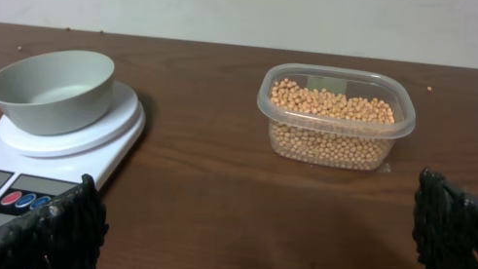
1. After mirroring the image top-to-bottom, is the white scale at column 18, row 167 on the left or right side?
A: left
B: right
A
2. Is the bowl at column 49, row 90 farther from the right or left edge of the photo?
A: right
B: left
A
3. Is the right half of the image free of the bowl at column 49, row 90?
A: yes
B: no
A
